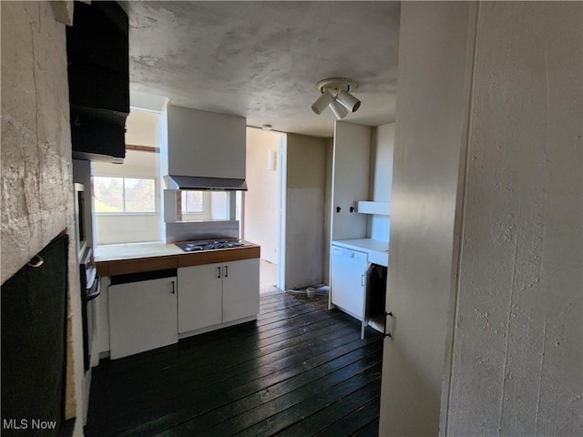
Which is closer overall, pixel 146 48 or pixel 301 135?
pixel 146 48

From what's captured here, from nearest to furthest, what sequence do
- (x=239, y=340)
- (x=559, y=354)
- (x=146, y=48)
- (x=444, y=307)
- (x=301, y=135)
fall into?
(x=559, y=354) < (x=444, y=307) < (x=146, y=48) < (x=239, y=340) < (x=301, y=135)

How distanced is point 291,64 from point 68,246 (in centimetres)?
165

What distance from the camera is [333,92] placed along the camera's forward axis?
225cm

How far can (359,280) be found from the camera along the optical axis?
125 inches

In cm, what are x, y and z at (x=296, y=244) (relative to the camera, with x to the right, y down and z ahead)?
(8, 39, 434)

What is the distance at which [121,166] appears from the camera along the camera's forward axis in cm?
466

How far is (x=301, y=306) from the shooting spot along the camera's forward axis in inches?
146

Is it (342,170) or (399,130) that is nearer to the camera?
(399,130)

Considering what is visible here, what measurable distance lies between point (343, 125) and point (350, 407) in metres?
2.89

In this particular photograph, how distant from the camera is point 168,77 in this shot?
2.20 m

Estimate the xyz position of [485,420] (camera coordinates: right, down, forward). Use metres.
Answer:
(0.37, 0.38, 0.54)

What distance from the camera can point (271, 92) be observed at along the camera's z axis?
249 centimetres

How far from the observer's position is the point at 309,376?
229cm

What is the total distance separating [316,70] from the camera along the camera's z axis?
2.02 meters

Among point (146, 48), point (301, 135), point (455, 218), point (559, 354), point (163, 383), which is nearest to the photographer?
point (559, 354)

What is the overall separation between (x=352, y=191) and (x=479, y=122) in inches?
124

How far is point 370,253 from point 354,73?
5.70 ft

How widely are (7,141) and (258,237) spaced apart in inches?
227

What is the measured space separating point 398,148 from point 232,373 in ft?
6.90

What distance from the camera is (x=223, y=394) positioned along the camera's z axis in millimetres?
2066

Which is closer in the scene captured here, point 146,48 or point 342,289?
point 146,48

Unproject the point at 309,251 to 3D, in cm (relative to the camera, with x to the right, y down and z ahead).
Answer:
(28, 52, 447)
